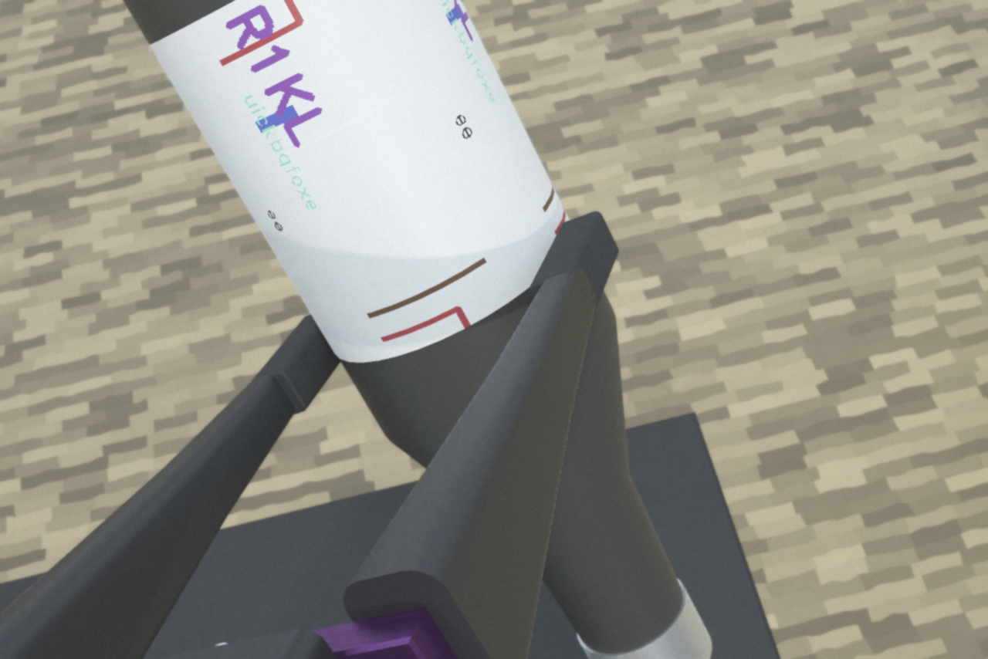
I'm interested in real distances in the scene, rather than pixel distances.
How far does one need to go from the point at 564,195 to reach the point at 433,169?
137.7 cm

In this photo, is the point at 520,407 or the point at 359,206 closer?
the point at 520,407

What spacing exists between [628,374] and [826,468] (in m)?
0.259

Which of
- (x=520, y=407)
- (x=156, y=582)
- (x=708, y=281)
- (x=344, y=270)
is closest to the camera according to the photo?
(x=520, y=407)

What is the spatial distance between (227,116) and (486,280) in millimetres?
59

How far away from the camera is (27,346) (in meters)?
1.555

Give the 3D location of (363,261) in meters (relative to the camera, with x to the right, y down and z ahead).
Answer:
(-0.026, -0.013, 0.229)

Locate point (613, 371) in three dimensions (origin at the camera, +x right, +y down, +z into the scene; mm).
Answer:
(26, 9, 258)

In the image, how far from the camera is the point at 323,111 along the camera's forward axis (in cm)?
21.7

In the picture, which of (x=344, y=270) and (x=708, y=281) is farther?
(x=708, y=281)

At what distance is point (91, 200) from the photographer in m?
1.668

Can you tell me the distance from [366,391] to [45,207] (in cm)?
155.5

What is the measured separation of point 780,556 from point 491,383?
119.8cm

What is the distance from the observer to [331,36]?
0.697 ft

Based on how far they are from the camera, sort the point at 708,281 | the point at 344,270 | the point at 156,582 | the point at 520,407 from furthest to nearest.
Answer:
the point at 708,281 > the point at 344,270 > the point at 156,582 > the point at 520,407

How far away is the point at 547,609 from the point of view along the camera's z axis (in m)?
0.482

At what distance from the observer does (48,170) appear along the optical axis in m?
1.705

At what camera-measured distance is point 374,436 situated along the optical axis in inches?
56.56

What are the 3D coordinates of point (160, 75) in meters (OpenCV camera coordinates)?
(-0.508, -0.387, 1.776)

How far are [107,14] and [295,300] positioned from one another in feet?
2.150

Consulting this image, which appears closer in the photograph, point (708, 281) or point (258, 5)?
point (258, 5)

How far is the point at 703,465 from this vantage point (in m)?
0.506

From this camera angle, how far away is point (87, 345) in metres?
1.546
